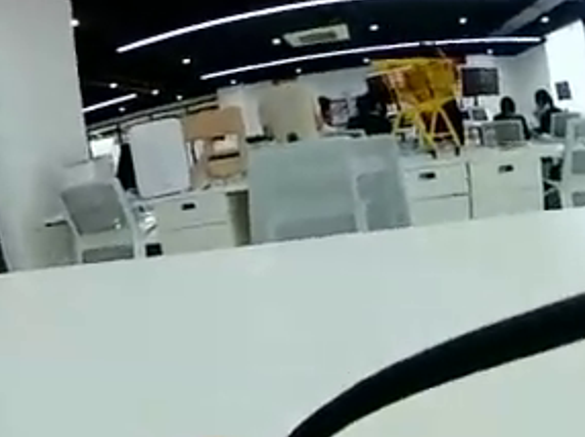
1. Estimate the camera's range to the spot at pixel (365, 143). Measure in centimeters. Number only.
119.0
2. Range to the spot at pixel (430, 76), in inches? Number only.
89.1
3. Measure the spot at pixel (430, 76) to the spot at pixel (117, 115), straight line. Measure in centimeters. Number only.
430.6
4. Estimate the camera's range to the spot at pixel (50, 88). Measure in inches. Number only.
105.2
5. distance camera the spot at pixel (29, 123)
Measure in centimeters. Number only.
243.6
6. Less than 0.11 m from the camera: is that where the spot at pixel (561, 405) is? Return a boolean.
False
